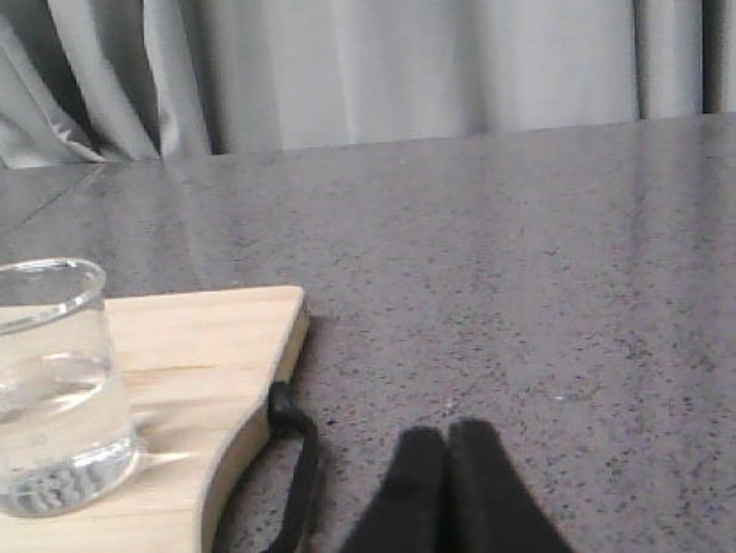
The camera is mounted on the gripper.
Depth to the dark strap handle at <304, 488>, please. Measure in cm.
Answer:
27.0 cm
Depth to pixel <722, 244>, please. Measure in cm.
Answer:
42.4 cm
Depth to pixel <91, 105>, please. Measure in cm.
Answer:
70.8 cm
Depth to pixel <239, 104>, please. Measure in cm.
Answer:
72.1 cm
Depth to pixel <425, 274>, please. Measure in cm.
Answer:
43.5 cm
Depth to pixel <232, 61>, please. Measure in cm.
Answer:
71.0 cm
